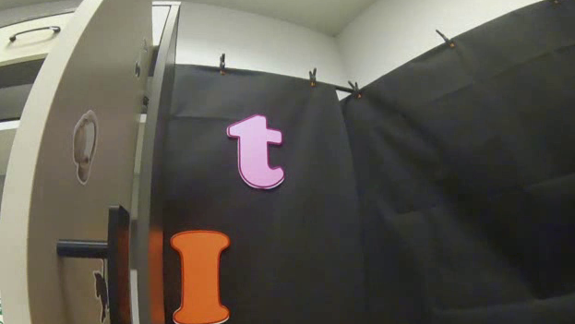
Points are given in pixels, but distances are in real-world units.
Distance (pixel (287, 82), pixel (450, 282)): 36.6 inches
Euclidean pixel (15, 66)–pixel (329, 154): 36.6 inches
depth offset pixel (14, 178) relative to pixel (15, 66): -9.6 inches
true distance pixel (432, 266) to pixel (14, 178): 35.3 inches
